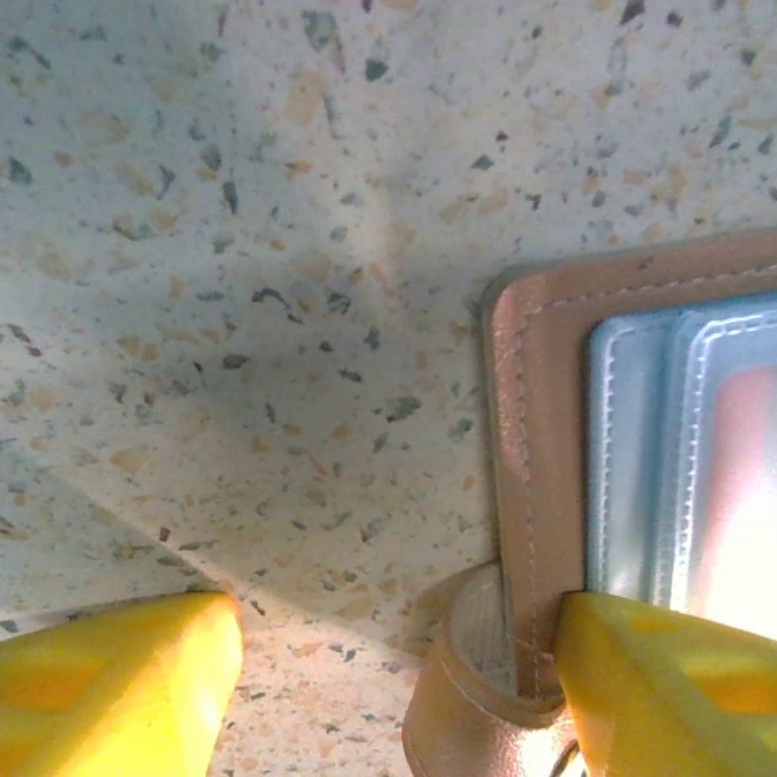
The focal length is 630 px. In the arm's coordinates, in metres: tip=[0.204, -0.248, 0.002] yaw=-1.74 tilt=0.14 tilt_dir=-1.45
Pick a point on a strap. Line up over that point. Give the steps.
Strap: at (471, 727)
Where the gripper would land: (395, 619)
Gap right in the image ≈ 0.010 m
Gap up in the image ≈ -0.012 m
Image right, in the arm's axes = (cos(yaw), sin(yaw)) = (cos(-1.74), sin(-1.74)) = (-0.168, -0.986)
Image up, in the arm's axes = (-sin(yaw), cos(yaw)) = (0.986, -0.168)
Move = gap right × image right + gap up × image up = 0.010 × (-0.168, -0.986) + (-0.012) × (0.986, -0.168) = (-0.014, -0.008) m
Target = tip + move = (0.204, -0.248) + (-0.014, -0.008) = (0.190, -0.256) m
Distance to move = √((-0.014)² + (-0.008)²) = 0.016 m
Lined up already (within 0.02 m)? 0.016 < 0.02, so yes
